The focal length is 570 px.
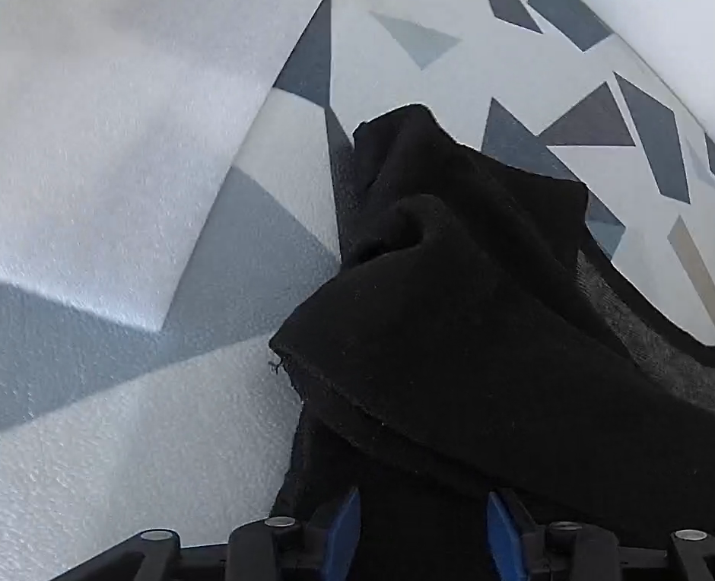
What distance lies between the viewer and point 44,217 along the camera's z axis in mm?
160

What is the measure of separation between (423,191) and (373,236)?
0.101ft

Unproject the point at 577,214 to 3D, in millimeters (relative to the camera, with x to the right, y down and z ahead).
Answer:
(110, -41, 272)

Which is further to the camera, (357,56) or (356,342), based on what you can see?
(357,56)

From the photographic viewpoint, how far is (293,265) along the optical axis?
0.644 feet

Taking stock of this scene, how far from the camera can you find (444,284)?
17.4cm

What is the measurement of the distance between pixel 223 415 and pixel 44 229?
8.2 centimetres

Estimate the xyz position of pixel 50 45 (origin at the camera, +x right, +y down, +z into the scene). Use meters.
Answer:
(-0.119, -0.097, 0.181)

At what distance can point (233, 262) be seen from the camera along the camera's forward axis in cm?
18.5

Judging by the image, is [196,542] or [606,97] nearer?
[196,542]

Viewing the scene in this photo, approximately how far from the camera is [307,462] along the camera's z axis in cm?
15.6

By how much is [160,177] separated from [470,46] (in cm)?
21.9

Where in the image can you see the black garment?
(519, 334)

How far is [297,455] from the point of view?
162 millimetres

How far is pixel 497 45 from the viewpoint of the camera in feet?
1.11

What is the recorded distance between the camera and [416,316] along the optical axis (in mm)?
168

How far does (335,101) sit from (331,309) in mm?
116

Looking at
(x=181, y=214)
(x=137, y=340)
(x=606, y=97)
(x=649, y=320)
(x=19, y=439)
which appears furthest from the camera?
(x=606, y=97)

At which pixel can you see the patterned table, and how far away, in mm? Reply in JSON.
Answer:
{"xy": [64, 439], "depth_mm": 139}
